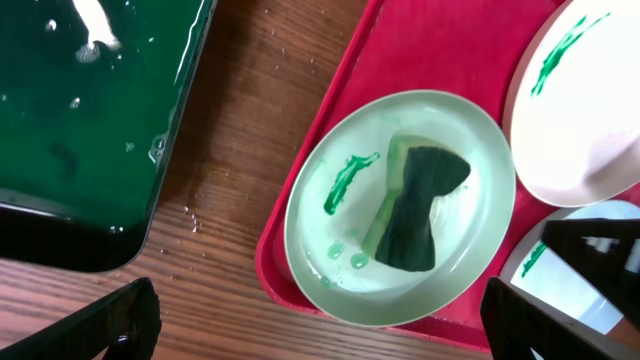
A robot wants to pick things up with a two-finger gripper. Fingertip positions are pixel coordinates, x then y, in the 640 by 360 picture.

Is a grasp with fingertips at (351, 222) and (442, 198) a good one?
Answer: Yes

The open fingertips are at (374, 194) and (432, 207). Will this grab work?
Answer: Yes

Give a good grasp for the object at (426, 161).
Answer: [[359, 199], [446, 201]]

